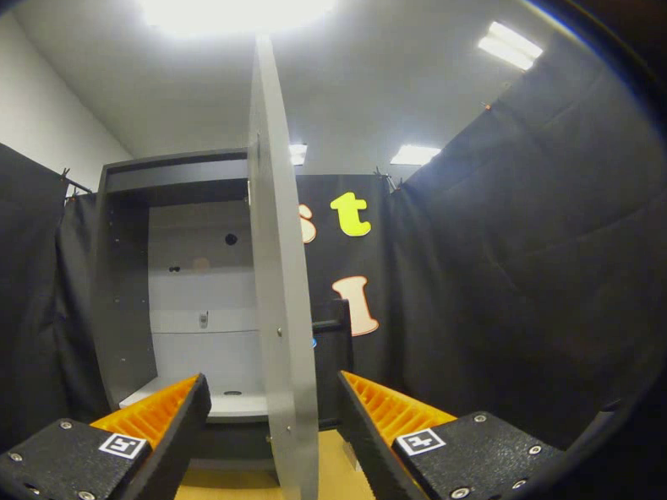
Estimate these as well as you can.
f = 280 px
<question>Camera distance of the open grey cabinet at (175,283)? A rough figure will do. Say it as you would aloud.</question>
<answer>seventy centimetres</answer>
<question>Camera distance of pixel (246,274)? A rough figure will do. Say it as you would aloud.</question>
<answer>seventy-six centimetres</answer>
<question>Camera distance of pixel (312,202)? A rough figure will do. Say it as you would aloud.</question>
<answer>one hundred forty-six centimetres</answer>
